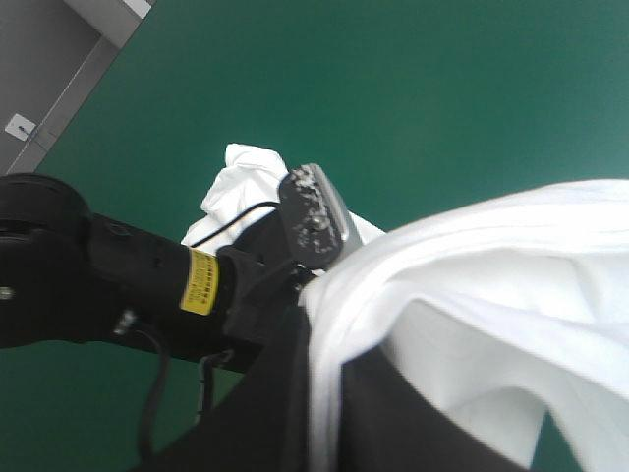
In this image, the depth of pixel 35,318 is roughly 9.6 inches.
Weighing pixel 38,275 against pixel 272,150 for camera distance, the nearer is pixel 38,275.
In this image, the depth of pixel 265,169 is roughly 18.9 inches.
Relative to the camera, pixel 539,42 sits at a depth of 16.7 inches.
